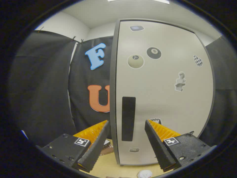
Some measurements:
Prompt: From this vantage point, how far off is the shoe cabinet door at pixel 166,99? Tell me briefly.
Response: The distance between the lens and the shoe cabinet door at pixel 166,99 is 0.206 meters.

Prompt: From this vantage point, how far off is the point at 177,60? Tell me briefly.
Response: The distance between the lens and the point at 177,60 is 0.196 meters.

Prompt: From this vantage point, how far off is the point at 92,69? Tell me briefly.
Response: The distance between the lens and the point at 92,69 is 0.903 meters.

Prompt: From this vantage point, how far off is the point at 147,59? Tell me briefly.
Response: The distance between the lens and the point at 147,59 is 0.224 meters.

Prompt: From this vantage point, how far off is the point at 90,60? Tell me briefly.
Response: The distance between the lens and the point at 90,60 is 0.903 meters.

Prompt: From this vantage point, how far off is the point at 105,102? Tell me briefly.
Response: The distance between the lens and the point at 105,102 is 0.877 meters.

